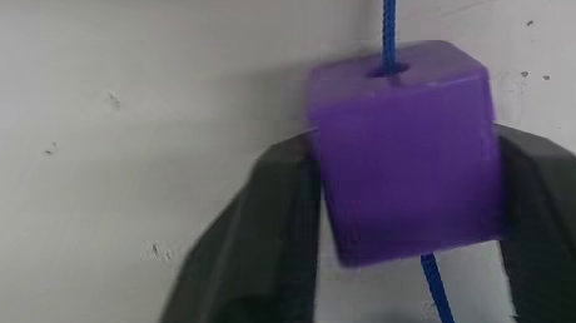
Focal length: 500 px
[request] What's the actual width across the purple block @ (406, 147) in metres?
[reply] 0.029 m
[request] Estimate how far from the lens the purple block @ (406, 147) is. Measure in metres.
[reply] 0.080 m
